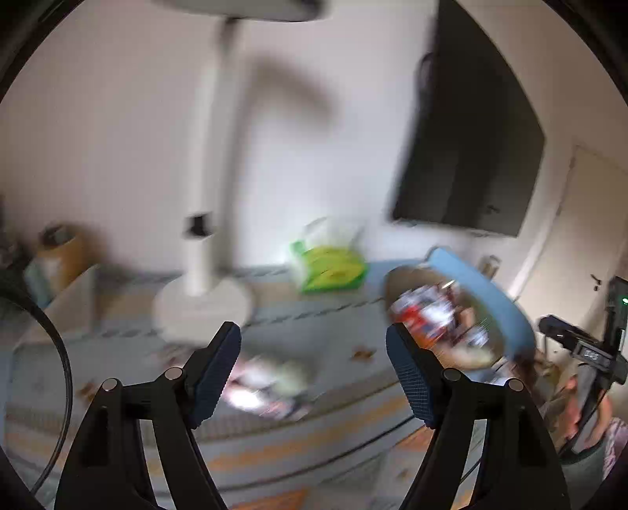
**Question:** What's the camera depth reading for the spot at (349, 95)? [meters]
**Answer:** 0.354 m

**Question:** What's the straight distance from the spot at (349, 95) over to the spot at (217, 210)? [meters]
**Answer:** 0.309 m

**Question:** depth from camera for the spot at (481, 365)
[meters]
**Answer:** 0.270 m

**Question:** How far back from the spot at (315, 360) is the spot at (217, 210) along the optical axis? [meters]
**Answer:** 0.061 m

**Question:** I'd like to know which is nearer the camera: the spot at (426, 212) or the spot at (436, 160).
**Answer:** The spot at (436, 160)

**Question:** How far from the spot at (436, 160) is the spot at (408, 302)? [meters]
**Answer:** 0.274 m

